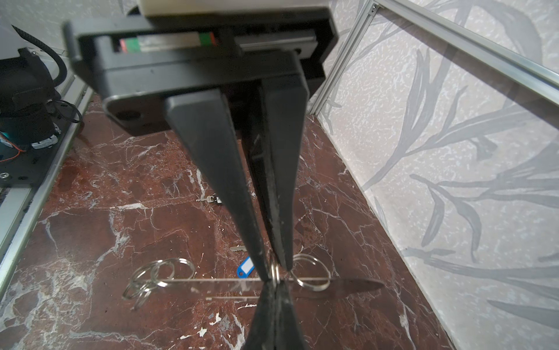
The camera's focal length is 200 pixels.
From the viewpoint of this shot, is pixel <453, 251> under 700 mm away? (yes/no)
Yes
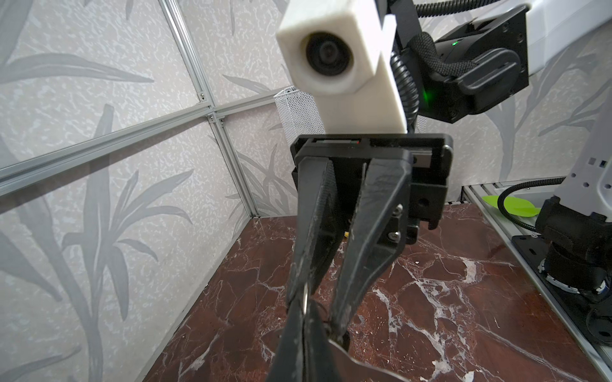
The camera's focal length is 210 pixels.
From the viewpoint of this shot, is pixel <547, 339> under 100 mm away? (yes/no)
No
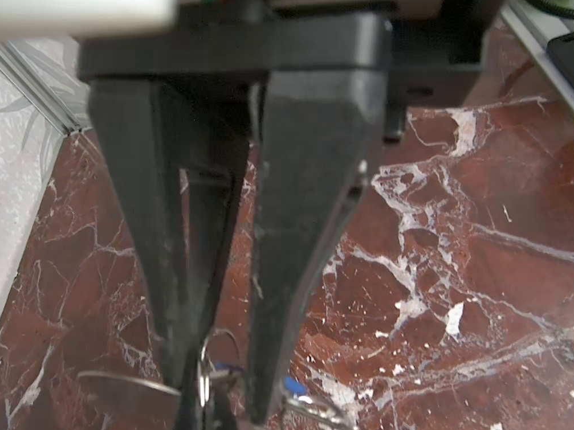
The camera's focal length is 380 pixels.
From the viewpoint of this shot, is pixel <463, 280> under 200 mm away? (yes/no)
No
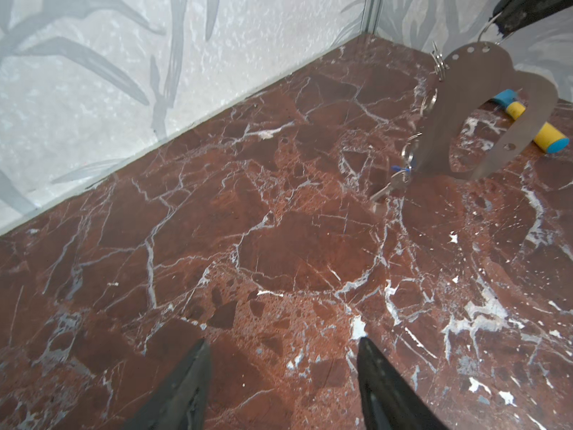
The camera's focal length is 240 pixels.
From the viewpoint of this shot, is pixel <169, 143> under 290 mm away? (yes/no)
No
